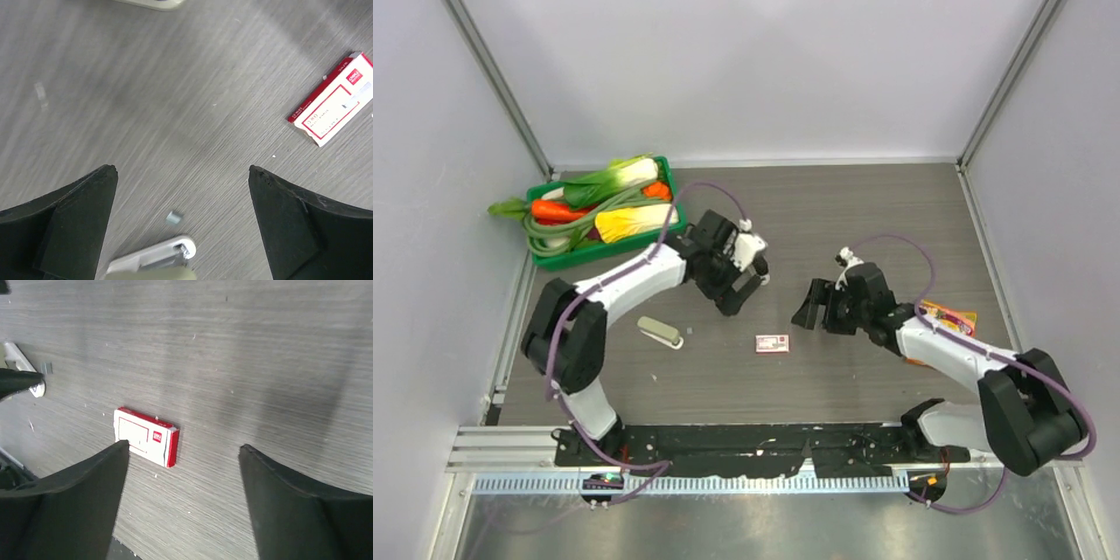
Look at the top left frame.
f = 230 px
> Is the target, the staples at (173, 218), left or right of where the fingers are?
left
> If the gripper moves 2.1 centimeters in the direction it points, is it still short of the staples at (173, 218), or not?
no
